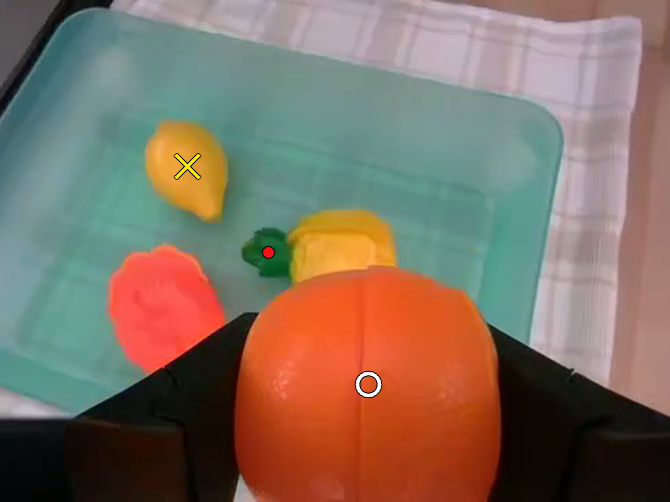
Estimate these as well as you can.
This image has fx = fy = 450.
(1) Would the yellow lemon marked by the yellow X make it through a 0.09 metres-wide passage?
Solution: Yes
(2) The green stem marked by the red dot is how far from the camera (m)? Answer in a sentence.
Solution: The depth is 0.226 metres.
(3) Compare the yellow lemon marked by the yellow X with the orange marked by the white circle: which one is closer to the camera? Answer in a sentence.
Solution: That would be the orange.
